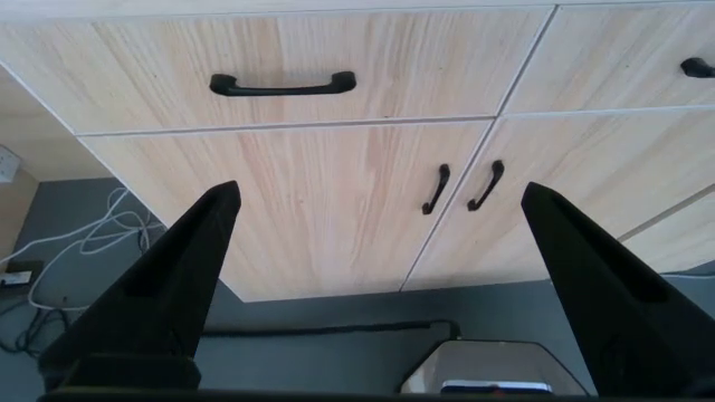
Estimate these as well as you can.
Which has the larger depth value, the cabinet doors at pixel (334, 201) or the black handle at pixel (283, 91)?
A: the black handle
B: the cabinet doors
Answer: B: the cabinet doors
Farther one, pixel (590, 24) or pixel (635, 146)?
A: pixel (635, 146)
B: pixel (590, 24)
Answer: A: pixel (635, 146)
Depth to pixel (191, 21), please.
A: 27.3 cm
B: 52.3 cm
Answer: A: 27.3 cm
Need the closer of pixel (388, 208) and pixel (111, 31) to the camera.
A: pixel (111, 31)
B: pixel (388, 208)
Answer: A: pixel (111, 31)
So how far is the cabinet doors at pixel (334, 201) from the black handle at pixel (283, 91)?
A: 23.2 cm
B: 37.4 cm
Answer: A: 23.2 cm
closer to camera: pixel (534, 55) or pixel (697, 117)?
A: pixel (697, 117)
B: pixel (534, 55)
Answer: B: pixel (534, 55)
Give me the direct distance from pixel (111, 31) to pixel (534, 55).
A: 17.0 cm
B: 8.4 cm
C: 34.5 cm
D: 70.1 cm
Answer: C: 34.5 cm
